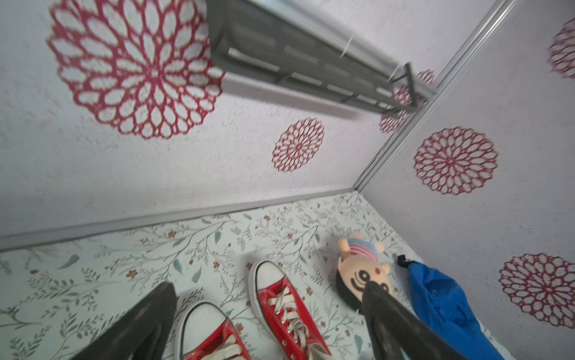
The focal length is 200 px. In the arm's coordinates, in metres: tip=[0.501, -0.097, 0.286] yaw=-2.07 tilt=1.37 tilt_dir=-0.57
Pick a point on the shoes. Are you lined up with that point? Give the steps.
Shoes: pixel (286, 308)
Where the gripper would land if lowered vertically: below the picture
Offset right in the picture ≈ 0.125 m
Offset up in the picture ≈ 0.098 m
Picture right, in the arm's axes = (cos(yaw), sin(yaw)) = (cos(-2.07), sin(-2.07)) = (-0.479, -0.878)
Picture up, in the arm's axes = (-sin(yaw), cos(yaw)) = (0.878, -0.479)
Move = offset right × picture right + offset up × picture up = 0.125 × (-0.479, -0.878) + 0.098 × (0.878, -0.479) = (0.026, -0.157) m
Goal = tip + move = (0.501, -0.097) + (0.026, -0.157) = (0.527, -0.254) m
Distance to move = √(0.026² + (-0.157)²) = 0.159 m
Lined up (within 0.02 m)? 0.159 ≥ 0.02, so no
